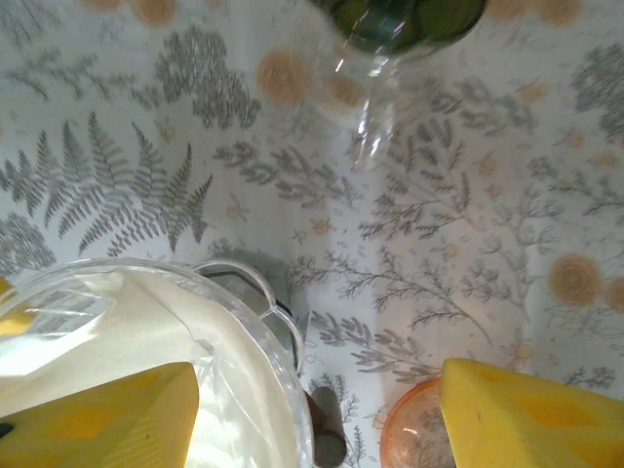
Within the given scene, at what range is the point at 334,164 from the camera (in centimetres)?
27.5

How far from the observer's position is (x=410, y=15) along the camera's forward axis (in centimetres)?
17.1

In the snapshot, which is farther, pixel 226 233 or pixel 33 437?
pixel 226 233

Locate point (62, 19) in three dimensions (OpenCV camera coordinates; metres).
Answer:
(-0.179, -0.153, 0.268)

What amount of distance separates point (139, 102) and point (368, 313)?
0.733ft

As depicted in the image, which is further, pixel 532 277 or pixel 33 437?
pixel 532 277

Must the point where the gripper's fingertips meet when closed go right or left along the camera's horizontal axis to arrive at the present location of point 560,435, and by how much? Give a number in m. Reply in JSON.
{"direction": "right", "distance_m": 0.037}

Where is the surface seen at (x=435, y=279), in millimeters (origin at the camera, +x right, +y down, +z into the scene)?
(88, 33, 279)

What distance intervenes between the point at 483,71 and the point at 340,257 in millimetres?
172

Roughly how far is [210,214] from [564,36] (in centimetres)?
29.1

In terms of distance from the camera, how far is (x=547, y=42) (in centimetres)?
27.8

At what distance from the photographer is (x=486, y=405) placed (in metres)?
0.071

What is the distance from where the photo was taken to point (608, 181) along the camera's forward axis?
0.922ft

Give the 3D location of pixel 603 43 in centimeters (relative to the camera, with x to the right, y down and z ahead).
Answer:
(21.3, -14.1, 27.9)

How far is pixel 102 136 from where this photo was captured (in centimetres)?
27.0

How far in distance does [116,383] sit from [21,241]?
0.256 metres

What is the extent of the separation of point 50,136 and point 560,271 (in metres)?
0.385

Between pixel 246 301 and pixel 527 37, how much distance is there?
0.926ft

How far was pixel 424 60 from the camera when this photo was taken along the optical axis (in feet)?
0.904

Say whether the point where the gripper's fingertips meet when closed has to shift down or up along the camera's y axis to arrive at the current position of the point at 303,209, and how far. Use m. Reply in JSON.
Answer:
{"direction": "up", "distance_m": 0.053}

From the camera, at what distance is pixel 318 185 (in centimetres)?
27.5

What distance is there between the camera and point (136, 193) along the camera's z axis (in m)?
0.271

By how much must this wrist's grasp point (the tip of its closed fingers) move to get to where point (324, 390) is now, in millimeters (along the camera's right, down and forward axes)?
(5, 76, 178)

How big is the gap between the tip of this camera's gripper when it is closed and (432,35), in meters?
0.158
